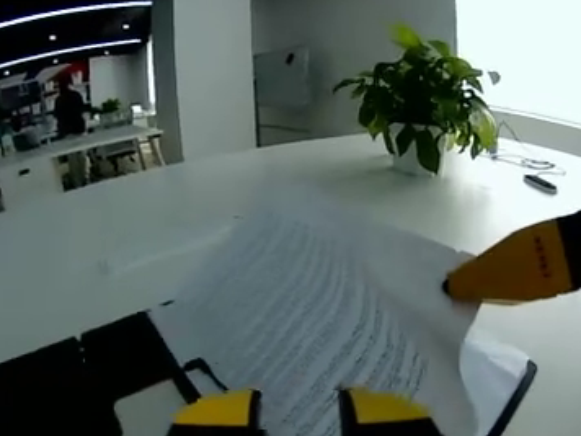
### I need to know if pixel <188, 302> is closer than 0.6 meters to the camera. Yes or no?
yes

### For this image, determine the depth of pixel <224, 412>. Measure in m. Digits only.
0.083

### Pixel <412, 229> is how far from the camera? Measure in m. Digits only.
0.512

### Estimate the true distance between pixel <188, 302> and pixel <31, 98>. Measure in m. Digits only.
5.075

